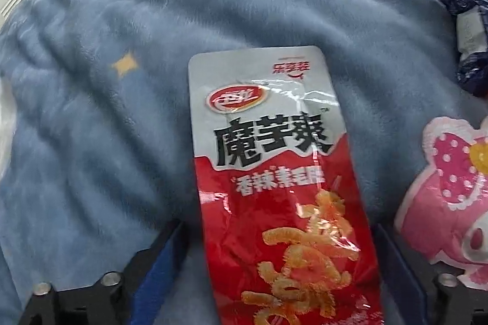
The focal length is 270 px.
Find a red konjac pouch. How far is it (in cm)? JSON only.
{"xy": [291, 257], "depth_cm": 8.6}
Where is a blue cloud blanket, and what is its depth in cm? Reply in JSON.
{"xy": [69, 162], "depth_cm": 10.3}
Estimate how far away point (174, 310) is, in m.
0.082
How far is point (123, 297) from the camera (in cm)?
6.0
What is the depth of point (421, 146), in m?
0.099
